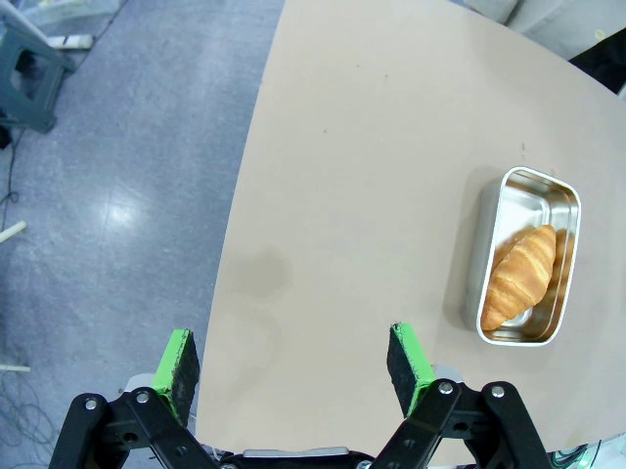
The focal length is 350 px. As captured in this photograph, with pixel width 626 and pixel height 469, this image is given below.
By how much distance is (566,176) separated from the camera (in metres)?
0.39

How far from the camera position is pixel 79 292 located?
45.69 inches

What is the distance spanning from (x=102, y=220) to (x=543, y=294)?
4.347 feet

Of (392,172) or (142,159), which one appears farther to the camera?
(142,159)

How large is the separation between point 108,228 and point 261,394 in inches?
42.36

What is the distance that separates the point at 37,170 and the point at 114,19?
71.0cm

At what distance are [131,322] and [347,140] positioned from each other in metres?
1.15

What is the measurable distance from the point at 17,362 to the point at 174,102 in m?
1.38

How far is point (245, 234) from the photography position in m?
0.35

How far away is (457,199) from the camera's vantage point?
372mm

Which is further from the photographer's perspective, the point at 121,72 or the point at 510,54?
the point at 121,72

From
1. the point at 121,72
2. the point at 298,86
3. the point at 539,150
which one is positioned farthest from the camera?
the point at 121,72

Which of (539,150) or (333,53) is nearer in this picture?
(333,53)

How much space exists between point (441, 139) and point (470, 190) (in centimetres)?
6.6

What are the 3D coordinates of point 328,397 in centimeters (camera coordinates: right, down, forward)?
(1.7, 17.5, 36.8)

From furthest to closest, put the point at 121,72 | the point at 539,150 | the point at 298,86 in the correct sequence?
the point at 121,72, the point at 539,150, the point at 298,86

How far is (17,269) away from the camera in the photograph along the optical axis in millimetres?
1150

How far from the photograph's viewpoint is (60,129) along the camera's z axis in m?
1.14

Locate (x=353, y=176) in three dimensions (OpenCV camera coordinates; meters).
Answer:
(0.042, -0.065, 0.360)

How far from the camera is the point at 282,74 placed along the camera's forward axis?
34.9 cm

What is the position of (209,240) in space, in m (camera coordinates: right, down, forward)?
(-0.350, 0.005, 1.175)

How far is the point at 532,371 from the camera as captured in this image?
1.282ft

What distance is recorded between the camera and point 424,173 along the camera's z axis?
367 mm
